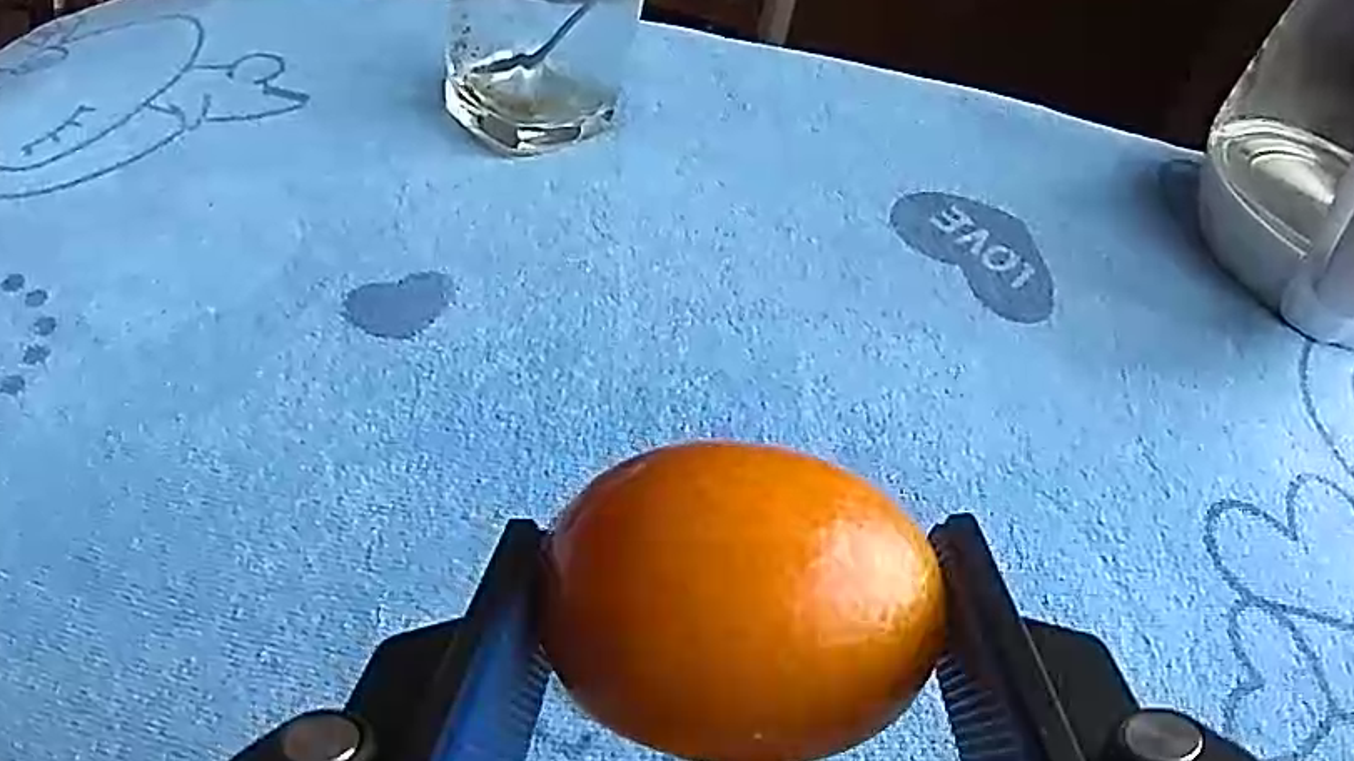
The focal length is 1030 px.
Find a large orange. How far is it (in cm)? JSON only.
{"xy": [747, 606], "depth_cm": 9.5}
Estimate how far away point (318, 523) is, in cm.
22.5
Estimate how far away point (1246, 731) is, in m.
0.229
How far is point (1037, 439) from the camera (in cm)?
30.6
